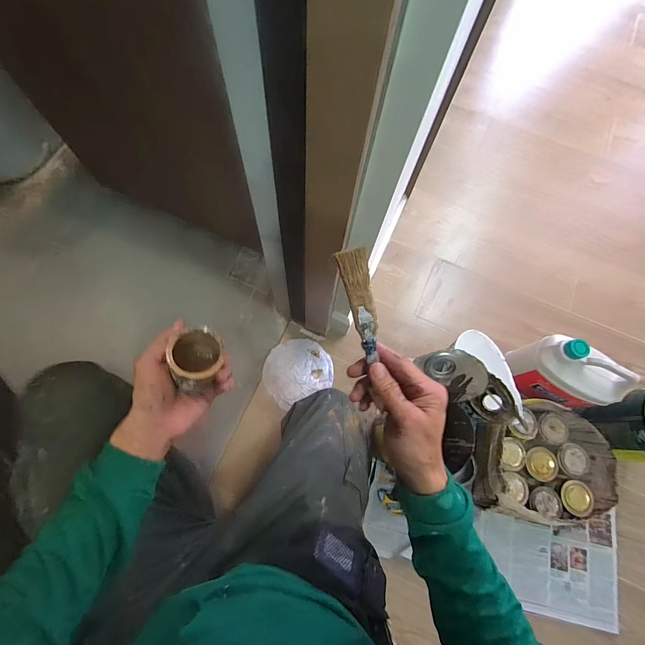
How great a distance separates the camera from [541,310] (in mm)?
1014

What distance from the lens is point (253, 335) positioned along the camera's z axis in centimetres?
93.8

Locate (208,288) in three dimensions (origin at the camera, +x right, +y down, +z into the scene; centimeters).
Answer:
(-34.8, -10.0, 100.8)

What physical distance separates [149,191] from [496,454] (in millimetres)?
1137

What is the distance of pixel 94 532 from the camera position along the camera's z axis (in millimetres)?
316

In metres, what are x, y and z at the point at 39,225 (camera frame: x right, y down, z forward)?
(-0.892, -0.303, 1.040)

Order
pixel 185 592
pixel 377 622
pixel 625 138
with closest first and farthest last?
pixel 185 592, pixel 377 622, pixel 625 138

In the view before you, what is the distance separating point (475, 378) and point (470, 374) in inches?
1.03

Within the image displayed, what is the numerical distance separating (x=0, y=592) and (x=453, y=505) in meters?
0.41

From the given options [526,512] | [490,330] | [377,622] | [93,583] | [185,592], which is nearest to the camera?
[93,583]

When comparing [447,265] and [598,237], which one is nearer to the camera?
[447,265]

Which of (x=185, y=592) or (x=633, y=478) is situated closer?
(x=185, y=592)

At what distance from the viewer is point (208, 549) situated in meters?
0.45

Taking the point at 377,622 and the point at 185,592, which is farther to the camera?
the point at 377,622

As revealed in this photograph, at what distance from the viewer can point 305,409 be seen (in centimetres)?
74.9

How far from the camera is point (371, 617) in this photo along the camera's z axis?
443 mm

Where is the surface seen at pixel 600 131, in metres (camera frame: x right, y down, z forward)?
(0.982, -0.672, 1.205)

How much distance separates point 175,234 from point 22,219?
0.48 meters

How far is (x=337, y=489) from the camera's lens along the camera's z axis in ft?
1.87

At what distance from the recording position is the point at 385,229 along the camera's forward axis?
0.97 metres

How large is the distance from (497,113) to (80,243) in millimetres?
1489

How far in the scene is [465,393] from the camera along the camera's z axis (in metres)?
0.66

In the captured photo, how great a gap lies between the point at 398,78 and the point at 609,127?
1.40 m
